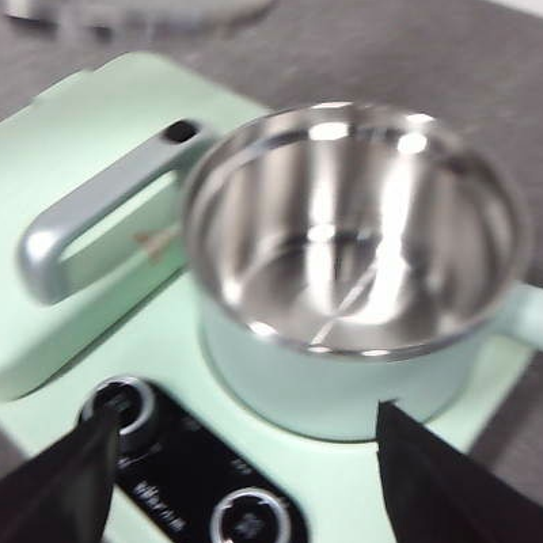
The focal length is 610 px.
### how far do the fingers have to go forward to get to the lid at column 91, row 8
A: 21 cm
B: 44 cm
A

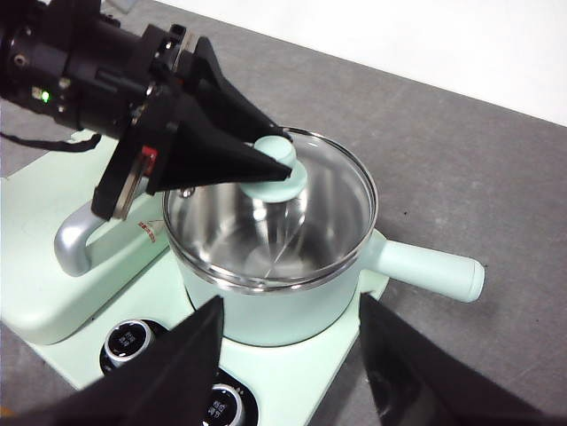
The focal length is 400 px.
### how far do the fingers have to go forward to get to the lid at column 221, row 239
A: 19 cm
B: 9 cm
A

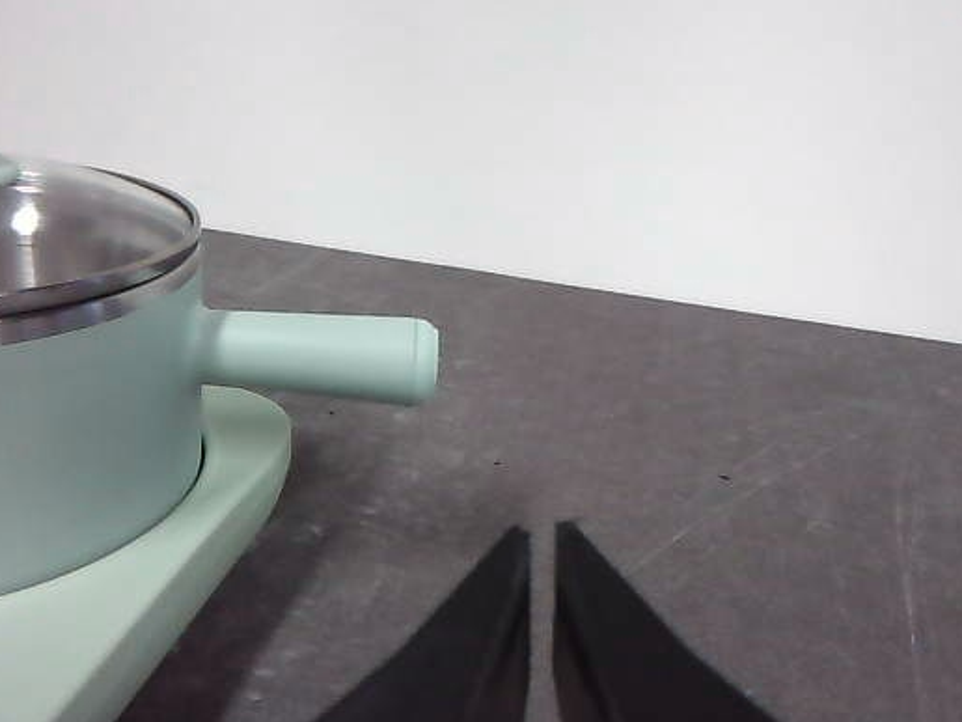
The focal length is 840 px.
### how far do the fingers have to go forward to get to the lid
A: 9 cm
B: 18 cm
B

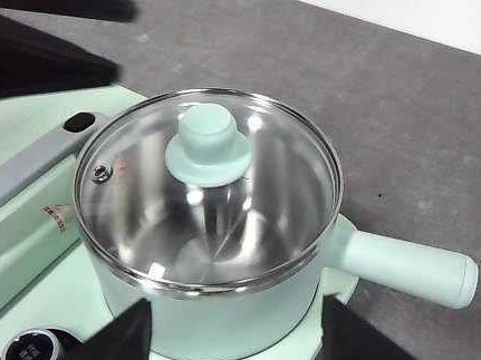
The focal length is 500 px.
### how far do the fingers have to go forward to get to the lid
A: 8 cm
B: 17 cm
C: 3 cm
B

